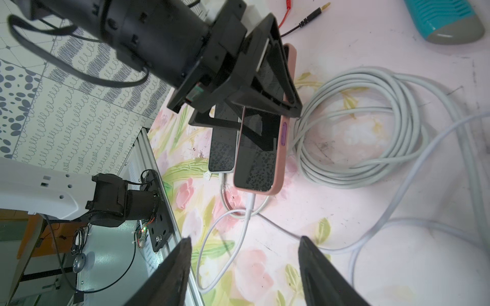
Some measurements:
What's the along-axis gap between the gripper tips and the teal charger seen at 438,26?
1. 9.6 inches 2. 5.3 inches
2

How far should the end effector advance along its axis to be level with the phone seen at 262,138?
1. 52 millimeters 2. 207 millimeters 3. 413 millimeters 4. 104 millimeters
4

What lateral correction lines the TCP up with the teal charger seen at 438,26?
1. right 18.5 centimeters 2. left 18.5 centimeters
1

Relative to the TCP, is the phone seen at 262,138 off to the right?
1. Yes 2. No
1

